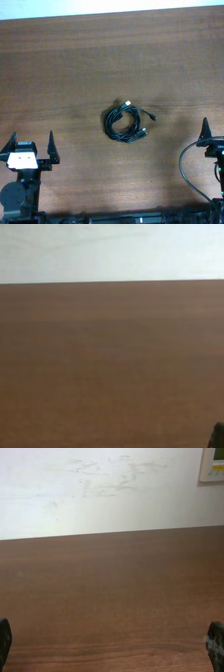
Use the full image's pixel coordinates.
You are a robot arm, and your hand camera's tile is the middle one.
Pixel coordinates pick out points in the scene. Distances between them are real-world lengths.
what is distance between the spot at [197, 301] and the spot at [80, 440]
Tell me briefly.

Approximately 36.8 cm.

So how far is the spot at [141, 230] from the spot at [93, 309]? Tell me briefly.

Estimated: 18.2 cm.

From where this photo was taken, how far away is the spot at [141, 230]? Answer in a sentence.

The depth is 59.1 cm.

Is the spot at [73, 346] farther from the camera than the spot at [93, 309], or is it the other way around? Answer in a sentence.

That's the spot at [93, 309].

